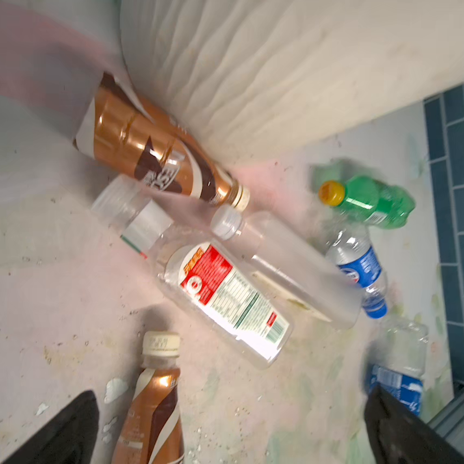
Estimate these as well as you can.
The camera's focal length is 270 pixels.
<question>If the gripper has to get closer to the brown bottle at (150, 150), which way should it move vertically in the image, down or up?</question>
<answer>Up</answer>
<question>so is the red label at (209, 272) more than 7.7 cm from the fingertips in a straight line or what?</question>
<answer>Yep</answer>
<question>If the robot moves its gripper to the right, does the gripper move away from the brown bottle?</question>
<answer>Yep</answer>
